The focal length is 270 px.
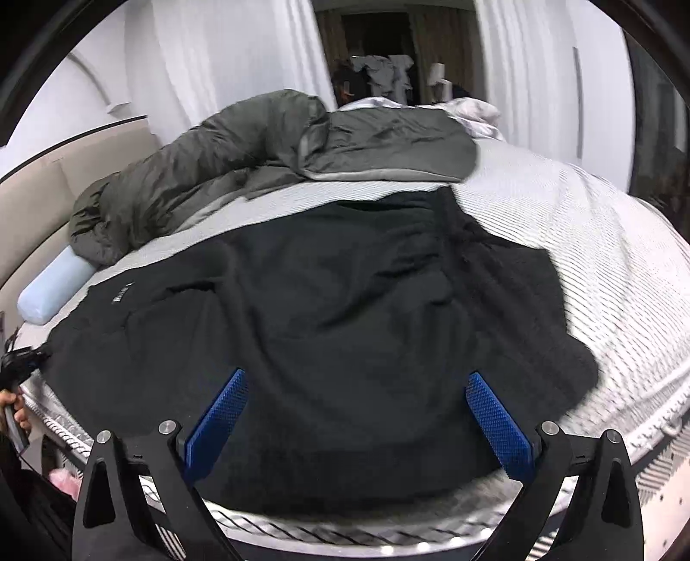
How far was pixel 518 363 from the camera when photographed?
5.21 inches

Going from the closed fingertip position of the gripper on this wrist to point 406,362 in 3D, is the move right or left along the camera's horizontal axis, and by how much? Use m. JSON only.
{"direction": "right", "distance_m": 0.032}

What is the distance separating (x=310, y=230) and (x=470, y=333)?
0.275m

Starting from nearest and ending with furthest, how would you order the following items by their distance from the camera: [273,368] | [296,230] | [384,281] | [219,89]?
[273,368], [384,281], [296,230], [219,89]

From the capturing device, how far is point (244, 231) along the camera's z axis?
0.426m

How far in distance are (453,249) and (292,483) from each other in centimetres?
22.5

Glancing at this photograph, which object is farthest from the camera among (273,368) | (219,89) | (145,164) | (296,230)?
(219,89)

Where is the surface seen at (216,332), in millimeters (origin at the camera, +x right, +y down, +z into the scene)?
(-112, 28, 198)

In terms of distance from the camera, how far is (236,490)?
11.3 centimetres

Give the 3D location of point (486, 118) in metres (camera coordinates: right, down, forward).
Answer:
(0.742, -0.992, 1.093)

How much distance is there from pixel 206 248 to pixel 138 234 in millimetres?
484

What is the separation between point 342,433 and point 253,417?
56 millimetres

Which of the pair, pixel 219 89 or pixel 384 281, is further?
pixel 219 89

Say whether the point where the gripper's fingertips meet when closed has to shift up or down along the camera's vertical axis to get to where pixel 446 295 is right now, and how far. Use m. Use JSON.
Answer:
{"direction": "up", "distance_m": 0.038}

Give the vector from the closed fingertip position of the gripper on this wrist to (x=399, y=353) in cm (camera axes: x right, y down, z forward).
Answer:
(2.8, -0.2, 3.4)

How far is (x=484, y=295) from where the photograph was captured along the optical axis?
0.564ft

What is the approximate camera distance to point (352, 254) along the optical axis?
28.5 centimetres

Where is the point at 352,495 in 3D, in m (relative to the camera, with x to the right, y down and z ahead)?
(0.000, 0.097, 0.106)

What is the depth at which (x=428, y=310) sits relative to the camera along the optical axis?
18.6 cm

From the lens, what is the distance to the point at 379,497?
0.103m

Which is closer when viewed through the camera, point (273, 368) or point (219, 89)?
point (273, 368)

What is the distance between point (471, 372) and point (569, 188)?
525mm

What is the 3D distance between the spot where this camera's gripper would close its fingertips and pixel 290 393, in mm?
48

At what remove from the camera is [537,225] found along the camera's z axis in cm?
29.9

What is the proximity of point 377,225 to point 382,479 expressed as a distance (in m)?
0.283

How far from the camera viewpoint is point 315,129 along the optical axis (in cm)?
70.7

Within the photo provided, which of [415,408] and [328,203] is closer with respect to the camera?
[415,408]
